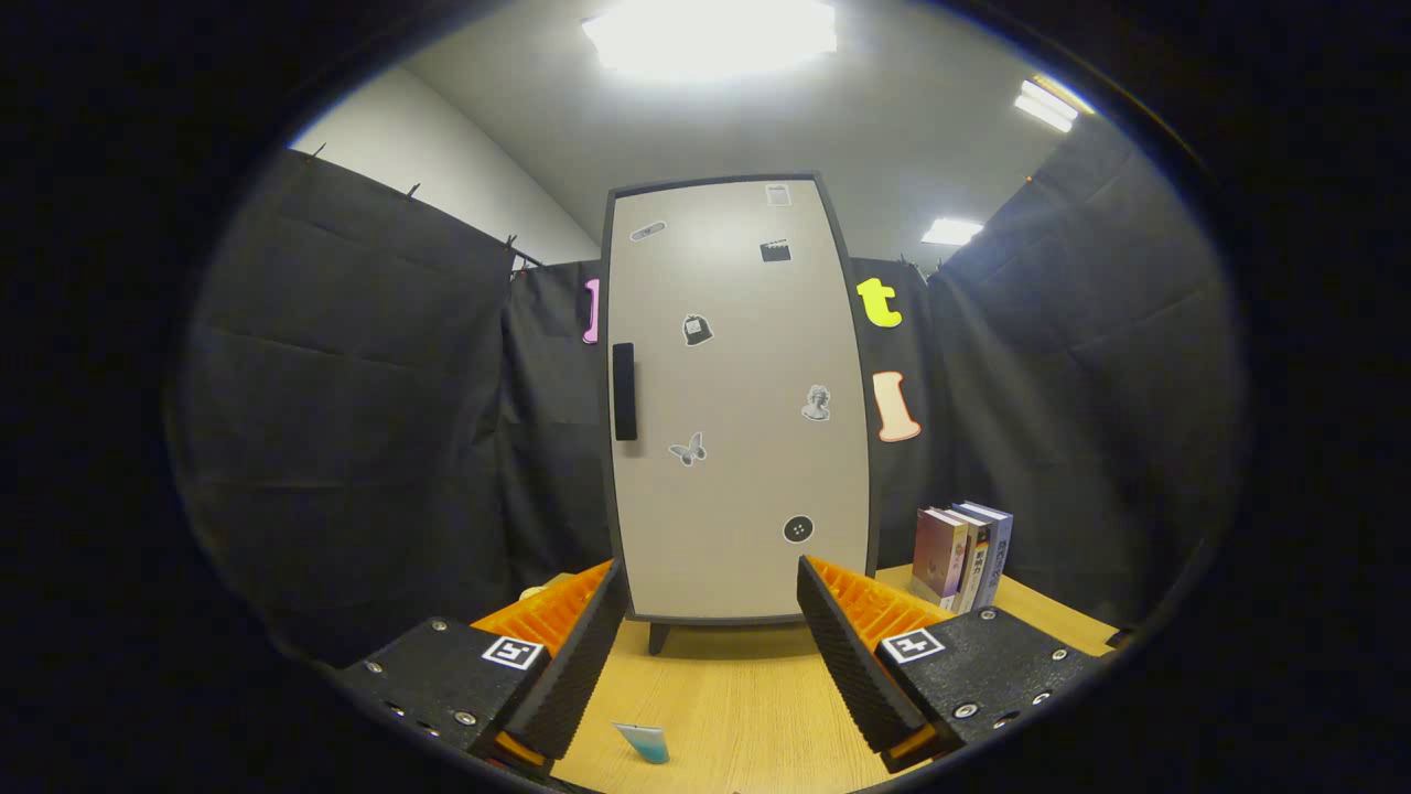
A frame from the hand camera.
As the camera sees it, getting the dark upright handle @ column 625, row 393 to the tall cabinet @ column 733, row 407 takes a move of 14.0 centimetres to the right, 2.1 centimetres down and 2.5 centimetres forward.
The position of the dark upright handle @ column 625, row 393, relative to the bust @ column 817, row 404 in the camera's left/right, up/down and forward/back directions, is 25.4 centimetres to the left, 1.6 centimetres up and 2.3 centimetres back.
